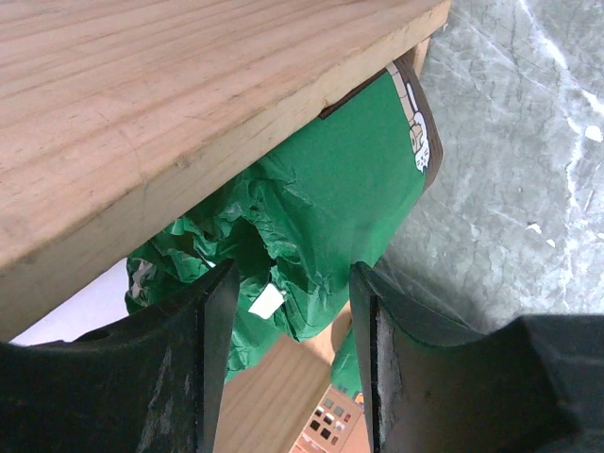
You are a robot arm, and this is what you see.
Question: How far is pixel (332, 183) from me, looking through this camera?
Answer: The camera is 13.4 centimetres from pixel (332, 183).

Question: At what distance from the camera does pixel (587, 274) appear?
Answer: Depth: 26.9 centimetres.

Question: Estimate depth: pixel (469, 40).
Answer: 22.7 centimetres or so.

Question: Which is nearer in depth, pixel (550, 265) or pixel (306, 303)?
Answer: Should be pixel (306, 303).

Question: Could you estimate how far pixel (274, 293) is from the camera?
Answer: Approximately 14.8 centimetres.

